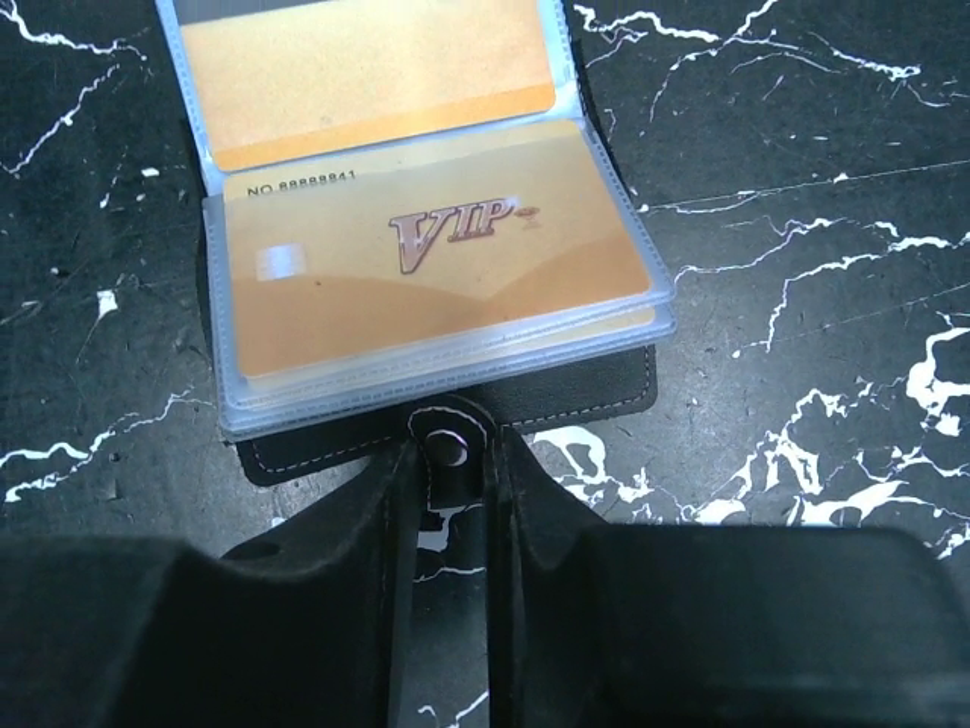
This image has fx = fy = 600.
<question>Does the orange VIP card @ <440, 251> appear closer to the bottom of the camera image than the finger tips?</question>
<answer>No.</answer>
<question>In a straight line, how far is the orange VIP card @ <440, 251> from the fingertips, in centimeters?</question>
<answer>About 4.7 cm.</answer>
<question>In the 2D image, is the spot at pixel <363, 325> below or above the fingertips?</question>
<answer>Above.</answer>
